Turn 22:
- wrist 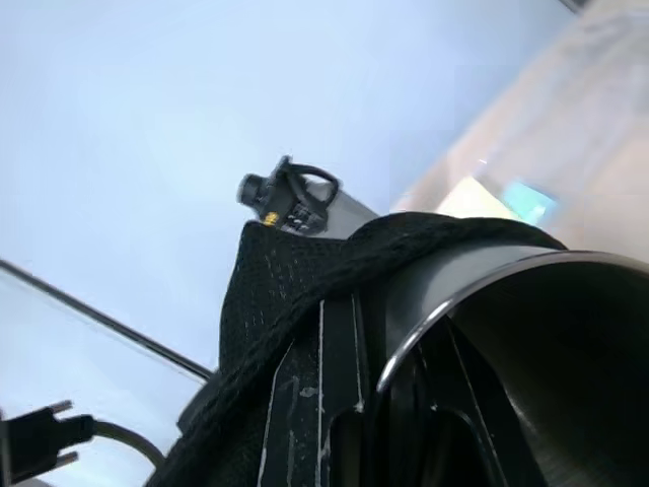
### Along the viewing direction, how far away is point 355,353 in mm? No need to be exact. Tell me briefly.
Roughly 64 mm from the viewpoint.

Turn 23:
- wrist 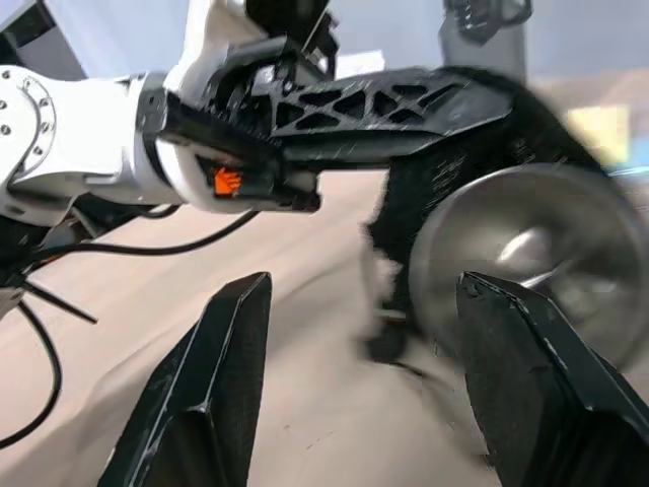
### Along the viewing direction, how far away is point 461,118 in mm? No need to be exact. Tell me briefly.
Looks like 98 mm.

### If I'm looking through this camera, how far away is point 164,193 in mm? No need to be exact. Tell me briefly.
181 mm, roughly.

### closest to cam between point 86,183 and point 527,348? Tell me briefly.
Point 527,348 is the nearer one.

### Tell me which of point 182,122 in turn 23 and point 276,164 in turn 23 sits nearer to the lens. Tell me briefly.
That's point 182,122 in turn 23.

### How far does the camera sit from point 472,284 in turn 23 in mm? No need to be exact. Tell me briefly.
Looks like 91 mm.

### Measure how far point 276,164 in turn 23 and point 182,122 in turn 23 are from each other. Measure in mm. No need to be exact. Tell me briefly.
It's about 34 mm.

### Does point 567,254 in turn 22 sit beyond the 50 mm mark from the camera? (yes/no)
yes

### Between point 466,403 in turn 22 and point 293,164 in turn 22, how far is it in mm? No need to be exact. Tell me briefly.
approx 334 mm

